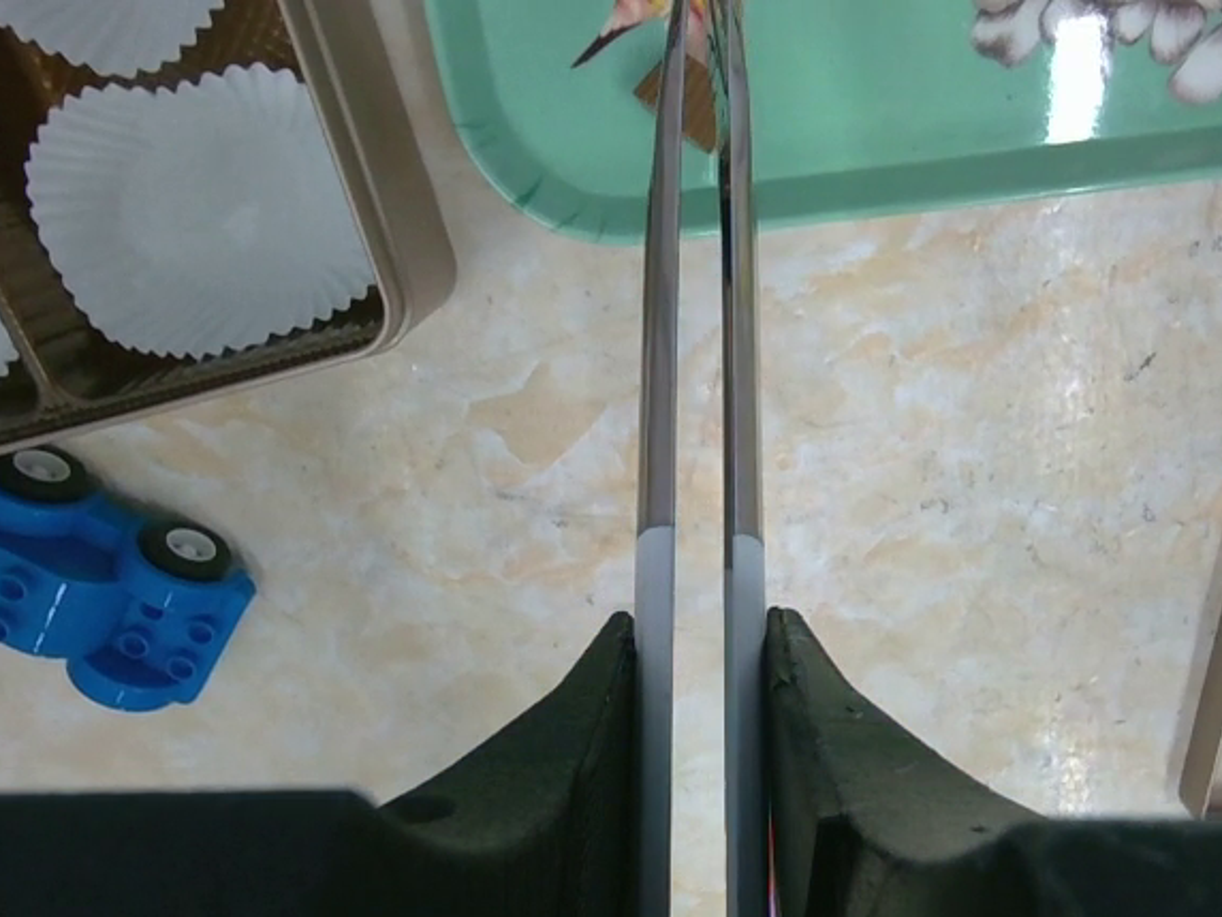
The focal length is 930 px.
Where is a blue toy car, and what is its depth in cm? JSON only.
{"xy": [101, 586], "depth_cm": 27.5}
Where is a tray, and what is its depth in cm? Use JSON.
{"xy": [900, 127], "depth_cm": 25.4}
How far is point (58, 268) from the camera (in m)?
0.239
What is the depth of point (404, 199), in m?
0.239
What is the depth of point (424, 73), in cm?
24.9
